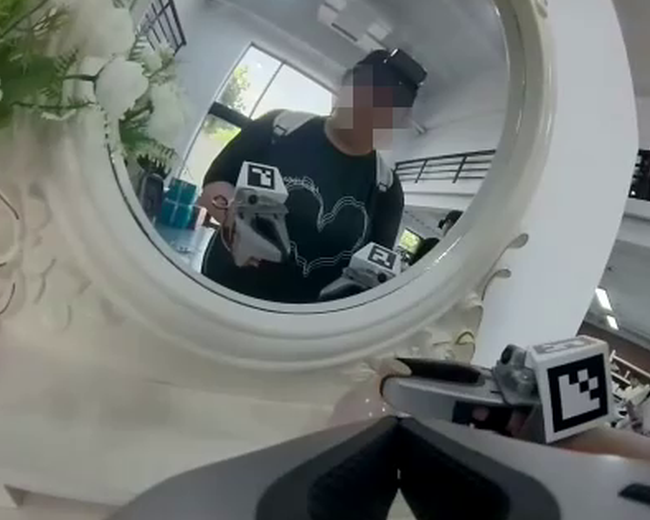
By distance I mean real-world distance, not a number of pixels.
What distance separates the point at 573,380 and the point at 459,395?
0.286 ft

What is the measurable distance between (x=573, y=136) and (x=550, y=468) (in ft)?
1.809

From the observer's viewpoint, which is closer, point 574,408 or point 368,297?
point 574,408

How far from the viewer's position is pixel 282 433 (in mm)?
225

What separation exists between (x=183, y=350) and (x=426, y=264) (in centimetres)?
27.5

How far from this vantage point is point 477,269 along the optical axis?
0.278m

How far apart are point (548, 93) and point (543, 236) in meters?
0.237

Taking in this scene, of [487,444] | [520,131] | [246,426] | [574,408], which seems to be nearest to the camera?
[487,444]

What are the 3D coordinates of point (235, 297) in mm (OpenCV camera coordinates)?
(-87, 35, 240)

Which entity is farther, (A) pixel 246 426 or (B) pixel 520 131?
(B) pixel 520 131

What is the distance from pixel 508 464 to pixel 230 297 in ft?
0.783

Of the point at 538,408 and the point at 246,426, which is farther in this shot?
the point at 246,426

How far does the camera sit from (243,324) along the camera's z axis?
0.711 feet

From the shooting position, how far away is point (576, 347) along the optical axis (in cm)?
11.5

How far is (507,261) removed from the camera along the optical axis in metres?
0.298

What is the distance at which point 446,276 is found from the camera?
0.271m

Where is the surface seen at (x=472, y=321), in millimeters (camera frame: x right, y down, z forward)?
(209, 85, 305)

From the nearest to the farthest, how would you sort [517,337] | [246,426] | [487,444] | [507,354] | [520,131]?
[487,444]
[507,354]
[246,426]
[520,131]
[517,337]

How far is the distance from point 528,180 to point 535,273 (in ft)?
0.617

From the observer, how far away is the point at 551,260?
362 mm

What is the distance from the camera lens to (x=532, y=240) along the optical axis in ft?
1.029

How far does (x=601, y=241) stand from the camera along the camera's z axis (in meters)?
0.483

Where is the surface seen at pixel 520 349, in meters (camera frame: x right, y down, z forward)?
(0.180, 0.081, 0.175)
